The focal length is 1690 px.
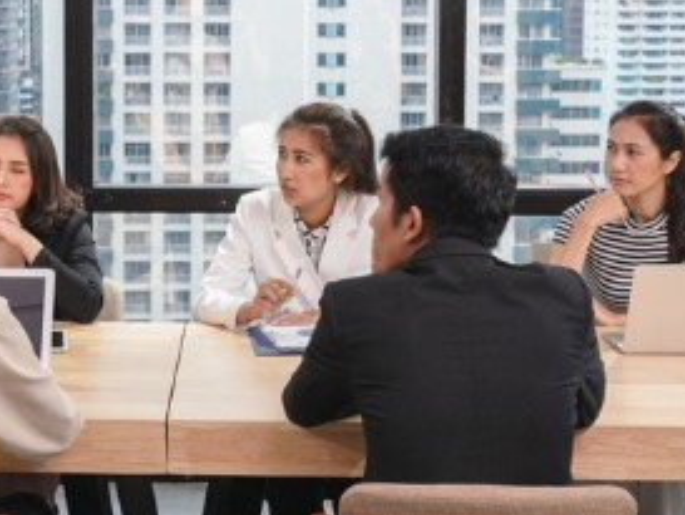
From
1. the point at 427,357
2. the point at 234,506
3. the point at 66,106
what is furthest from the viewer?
the point at 66,106

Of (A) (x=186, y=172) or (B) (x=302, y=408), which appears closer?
(B) (x=302, y=408)

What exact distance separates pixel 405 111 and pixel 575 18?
62cm

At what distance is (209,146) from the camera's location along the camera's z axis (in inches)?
211

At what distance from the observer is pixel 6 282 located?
3.12 m

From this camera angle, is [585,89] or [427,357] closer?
[427,357]

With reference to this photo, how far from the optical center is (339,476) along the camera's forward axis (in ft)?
9.54

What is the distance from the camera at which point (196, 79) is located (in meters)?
5.35

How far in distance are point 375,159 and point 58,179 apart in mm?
792

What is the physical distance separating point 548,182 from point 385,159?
2.67m

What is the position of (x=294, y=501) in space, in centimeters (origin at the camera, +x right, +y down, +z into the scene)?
(-10, 49, 344)

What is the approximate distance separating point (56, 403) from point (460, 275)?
0.66 m

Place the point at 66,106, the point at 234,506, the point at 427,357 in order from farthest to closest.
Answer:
the point at 66,106, the point at 234,506, the point at 427,357

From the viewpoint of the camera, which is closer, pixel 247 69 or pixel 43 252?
pixel 43 252

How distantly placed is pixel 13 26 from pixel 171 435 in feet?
8.96

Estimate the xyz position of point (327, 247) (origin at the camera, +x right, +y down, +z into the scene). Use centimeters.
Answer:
(-4, -2, 410)

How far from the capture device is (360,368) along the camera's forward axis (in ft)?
8.52

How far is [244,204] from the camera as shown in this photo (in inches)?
166

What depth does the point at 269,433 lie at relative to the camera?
288 cm

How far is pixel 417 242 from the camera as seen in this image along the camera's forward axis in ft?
9.09

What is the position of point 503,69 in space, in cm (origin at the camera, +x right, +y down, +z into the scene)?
(50, -59, 541)

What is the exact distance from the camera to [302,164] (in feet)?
13.1

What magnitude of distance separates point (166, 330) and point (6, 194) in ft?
1.70
